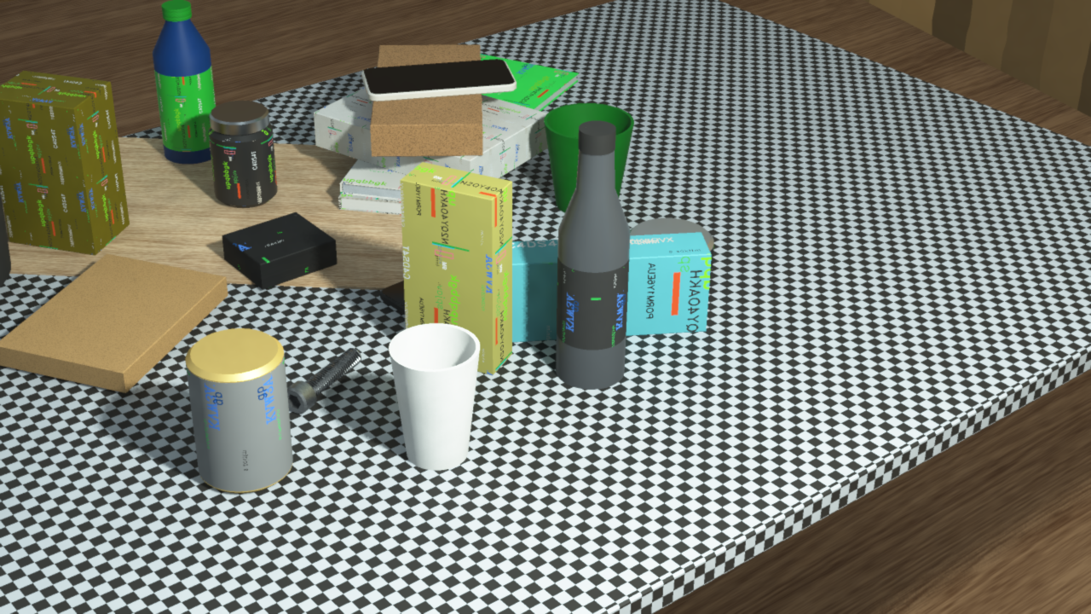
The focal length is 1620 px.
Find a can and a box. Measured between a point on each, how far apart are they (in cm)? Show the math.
Can: pixel (239, 410), depth ≈ 121.4 cm
Box: pixel (60, 163), depth ≈ 153.4 cm
Gap across the image ≈ 31.4 cm
Depth gap = 153.4 − 121.4 = 32.0 cm
Straight-line distance = √(gap across the image² + depth gap²) = √(31.4² + 32.0²) = 44.8 cm
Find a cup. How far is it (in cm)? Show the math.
Position in the image: (435, 391)
Edges: (420, 467), (437, 323)
Size in pixels = √((437 − 420)² + (467 − 323)²) = 145 px
Real size ≈ 11.5 cm
Depth = focal length × real size / size in pixels = 1620 × 11.5 / 145 = 128.5 cm
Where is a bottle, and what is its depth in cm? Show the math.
Position in the image: (183, 86)
Edges: (156, 84), (212, 78)
Size in pixels = √((212 − 156)² + (84 − 78)²) = 56 px
Real size ≈ 5.9 cm
Depth = focal length × real size / size in pixels = 1620 × 5.9 / 56 = 170.7 cm
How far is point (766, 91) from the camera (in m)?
1.956
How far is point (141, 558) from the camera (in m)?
1.188
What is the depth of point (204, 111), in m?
1.737
